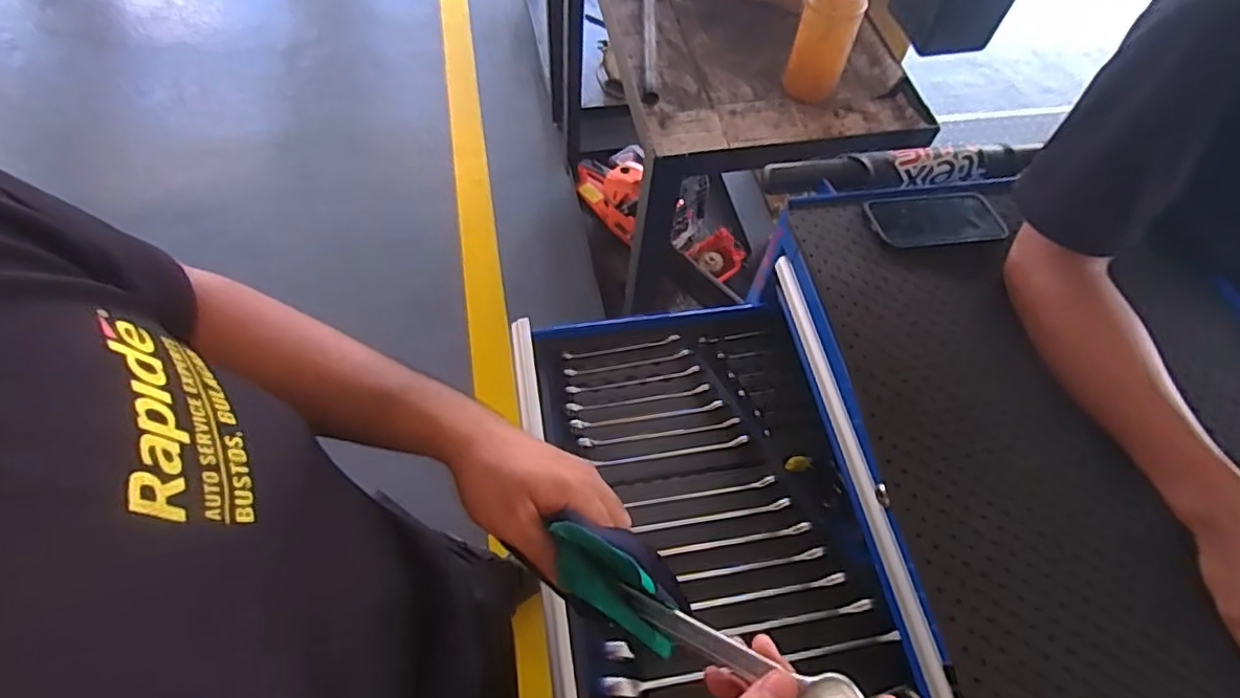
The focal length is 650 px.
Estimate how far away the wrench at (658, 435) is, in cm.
75.3
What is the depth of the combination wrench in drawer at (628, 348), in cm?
80.8
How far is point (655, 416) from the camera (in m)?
0.759
